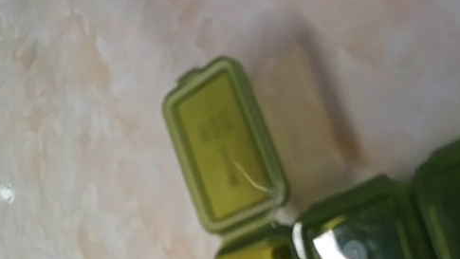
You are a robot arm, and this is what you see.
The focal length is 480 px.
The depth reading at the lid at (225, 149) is 4.7 in.
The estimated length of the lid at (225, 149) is 1.6 in.
